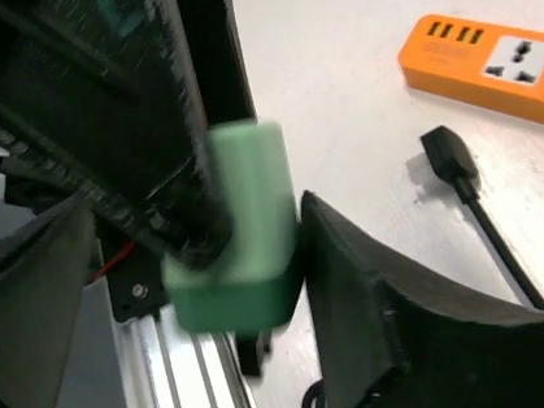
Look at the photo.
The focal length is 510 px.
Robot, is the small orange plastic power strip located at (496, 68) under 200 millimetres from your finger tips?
No.

